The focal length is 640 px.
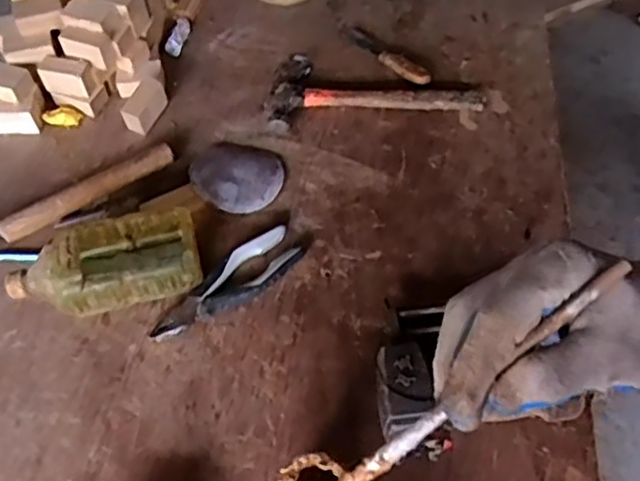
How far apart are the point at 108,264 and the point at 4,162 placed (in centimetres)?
23.1

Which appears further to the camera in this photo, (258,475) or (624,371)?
(258,475)

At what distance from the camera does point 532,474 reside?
619mm

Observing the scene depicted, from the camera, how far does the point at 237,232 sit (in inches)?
30.63

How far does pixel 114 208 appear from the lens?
793 mm

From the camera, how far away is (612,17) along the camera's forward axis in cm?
197.2

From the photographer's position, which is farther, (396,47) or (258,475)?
(396,47)

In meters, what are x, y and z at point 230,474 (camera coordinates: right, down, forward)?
(-0.088, 0.230, 0.630)

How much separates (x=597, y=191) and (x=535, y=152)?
91.2cm

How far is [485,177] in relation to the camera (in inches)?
32.16

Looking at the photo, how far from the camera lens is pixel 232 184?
0.79m

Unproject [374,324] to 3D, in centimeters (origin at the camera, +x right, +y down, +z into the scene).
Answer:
(6.1, 9.3, 70.9)

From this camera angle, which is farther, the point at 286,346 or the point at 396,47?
the point at 396,47

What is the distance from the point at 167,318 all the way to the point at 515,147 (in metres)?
0.49

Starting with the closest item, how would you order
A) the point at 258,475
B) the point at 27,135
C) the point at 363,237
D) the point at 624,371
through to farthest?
the point at 624,371 < the point at 258,475 < the point at 363,237 < the point at 27,135

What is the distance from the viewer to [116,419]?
2.175ft

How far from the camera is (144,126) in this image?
86.6 centimetres

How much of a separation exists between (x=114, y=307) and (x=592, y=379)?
0.54 meters

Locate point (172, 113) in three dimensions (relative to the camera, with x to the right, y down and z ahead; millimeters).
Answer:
(-208, -179, 900)

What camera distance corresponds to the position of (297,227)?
0.77 meters

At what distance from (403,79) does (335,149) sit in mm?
154

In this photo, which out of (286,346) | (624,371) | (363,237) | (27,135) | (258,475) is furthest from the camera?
(27,135)

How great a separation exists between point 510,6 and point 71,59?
656 millimetres
